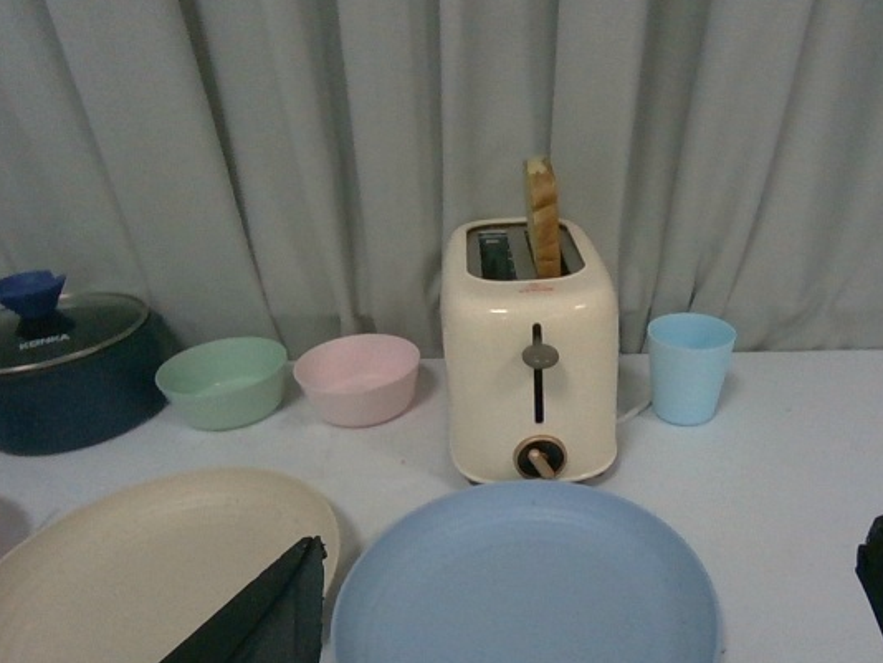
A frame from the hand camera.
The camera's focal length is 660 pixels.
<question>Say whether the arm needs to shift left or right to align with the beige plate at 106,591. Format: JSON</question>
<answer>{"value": "left"}</answer>
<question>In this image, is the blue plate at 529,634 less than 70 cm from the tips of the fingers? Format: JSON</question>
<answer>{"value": true}</answer>
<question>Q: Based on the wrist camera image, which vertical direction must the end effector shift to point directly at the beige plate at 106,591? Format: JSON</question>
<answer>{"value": "down"}</answer>
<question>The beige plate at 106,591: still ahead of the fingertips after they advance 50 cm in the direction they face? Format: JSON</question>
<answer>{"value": false}</answer>
